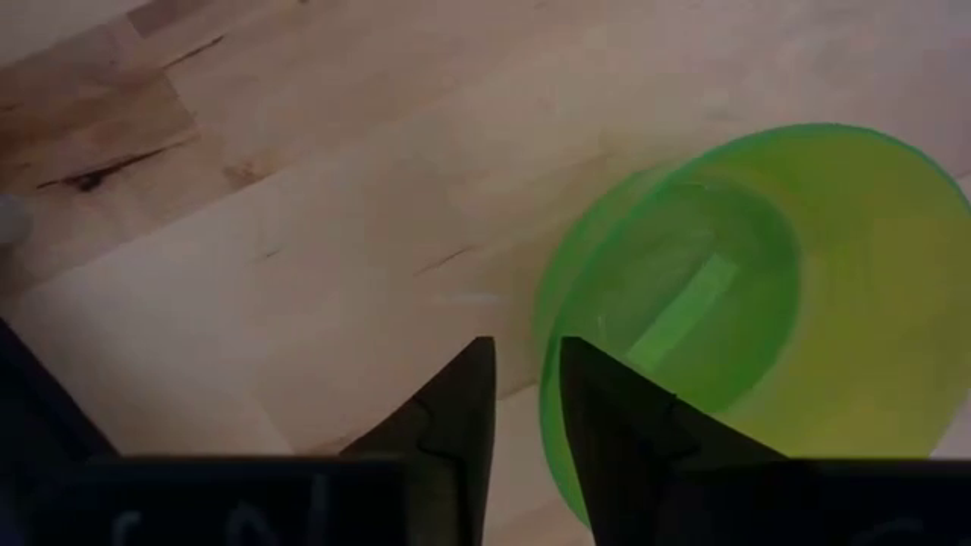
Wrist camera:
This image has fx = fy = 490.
the green bowl @ (x=760, y=272) alignment move from the gripper axis (centimeters; use signs: + is left and up) ... (-7.8, 0.3)
forward reach from fingertips to the green bowl @ (x=760, y=272) (centimeters) ... 5.3
